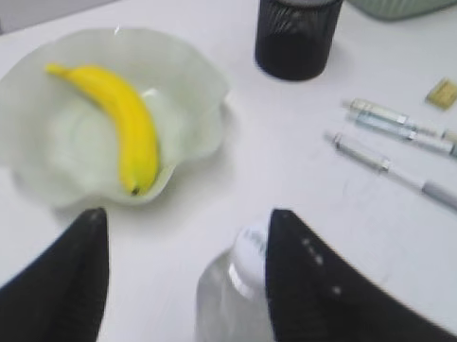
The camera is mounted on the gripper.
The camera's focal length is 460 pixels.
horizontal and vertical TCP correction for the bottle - Right 0.024 metres; down 0.095 metres.
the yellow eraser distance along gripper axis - 0.335 metres.
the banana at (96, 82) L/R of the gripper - Left.
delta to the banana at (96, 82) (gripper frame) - Left 0.080 metres; down 0.052 metres; forward 0.325 metres.
